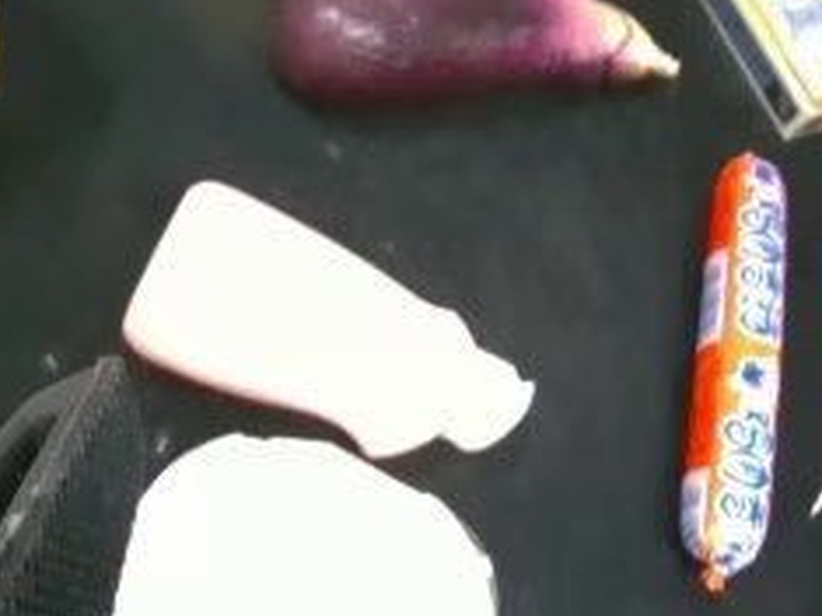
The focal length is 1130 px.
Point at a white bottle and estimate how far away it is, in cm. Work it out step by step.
Location: (271, 316)
Endpoints: (156, 256), (509, 433)
Apparent size = sqrt((509 - 156)**2 + (433 - 256)**2) = 395 px
Actual size ~ 11.1 cm
Distance from the camera = focal length * actual size / apparent size = 1130 * 11.1 / 395 = 31.8 cm
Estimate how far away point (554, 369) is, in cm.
37.2
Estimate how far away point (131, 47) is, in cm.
35.2
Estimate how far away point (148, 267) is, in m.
0.293
